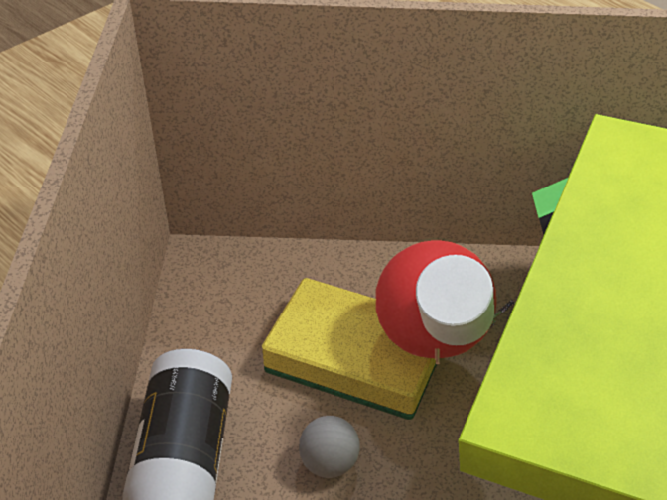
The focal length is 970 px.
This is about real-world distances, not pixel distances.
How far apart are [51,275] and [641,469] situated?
0.308 meters

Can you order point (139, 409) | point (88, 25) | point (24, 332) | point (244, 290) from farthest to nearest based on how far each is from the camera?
1. point (88, 25)
2. point (244, 290)
3. point (139, 409)
4. point (24, 332)

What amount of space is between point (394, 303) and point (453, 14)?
19.5cm

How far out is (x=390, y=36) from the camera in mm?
657

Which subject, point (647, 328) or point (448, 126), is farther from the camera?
point (448, 126)

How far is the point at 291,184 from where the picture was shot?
756mm

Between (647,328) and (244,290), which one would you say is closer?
(647,328)

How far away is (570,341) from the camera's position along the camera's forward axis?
49.6 cm

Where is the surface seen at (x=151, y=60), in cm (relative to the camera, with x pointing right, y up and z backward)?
(-12.6, 13.2, -68.1)

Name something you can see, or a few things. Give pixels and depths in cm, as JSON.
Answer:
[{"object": "cylinder", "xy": [456, 300], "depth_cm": 57.2}, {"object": "box", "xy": [641, 322], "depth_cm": 49.8}, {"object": "ball", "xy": [329, 446], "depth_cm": 61.3}, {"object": "sponge", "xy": [344, 350], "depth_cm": 67.7}]

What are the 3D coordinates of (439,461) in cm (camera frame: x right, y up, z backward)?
(7.1, -14.2, -64.7)

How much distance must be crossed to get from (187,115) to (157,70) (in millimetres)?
42

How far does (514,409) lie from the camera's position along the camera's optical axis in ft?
1.557

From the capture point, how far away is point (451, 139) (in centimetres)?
71.7

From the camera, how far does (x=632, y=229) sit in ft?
1.770

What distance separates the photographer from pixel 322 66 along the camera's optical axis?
677 millimetres

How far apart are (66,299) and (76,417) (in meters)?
0.074

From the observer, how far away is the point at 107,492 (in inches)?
24.89
